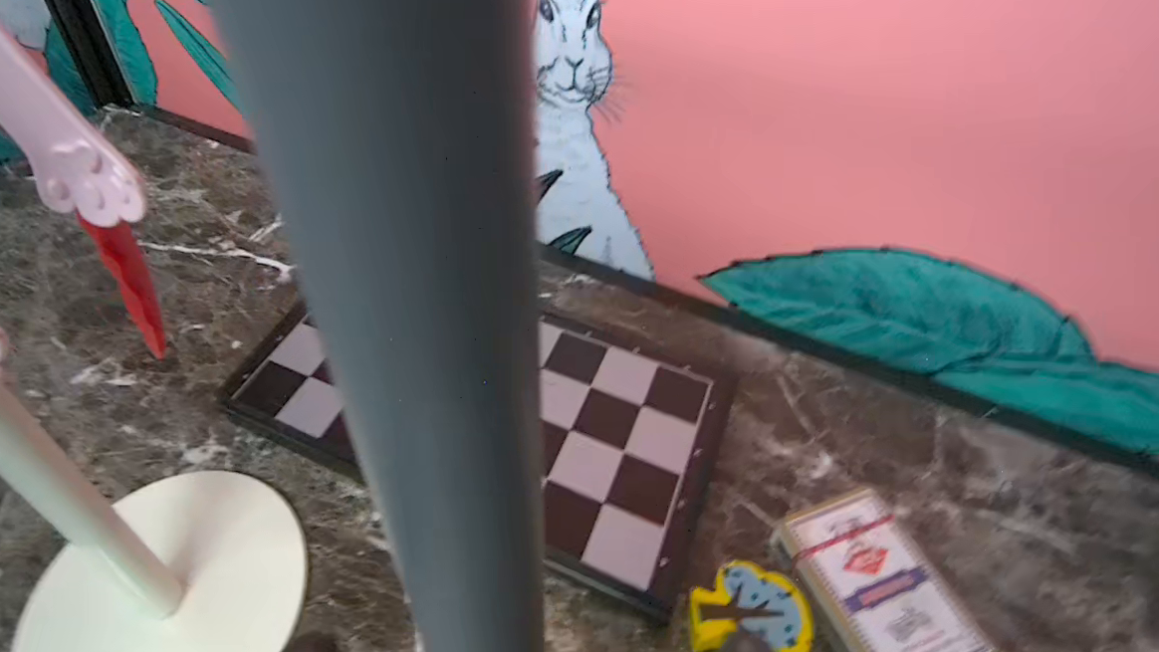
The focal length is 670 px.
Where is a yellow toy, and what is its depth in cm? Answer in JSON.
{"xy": [758, 603], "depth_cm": 32.3}
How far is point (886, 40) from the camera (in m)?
0.364
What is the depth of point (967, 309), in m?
0.426
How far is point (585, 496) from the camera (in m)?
0.350
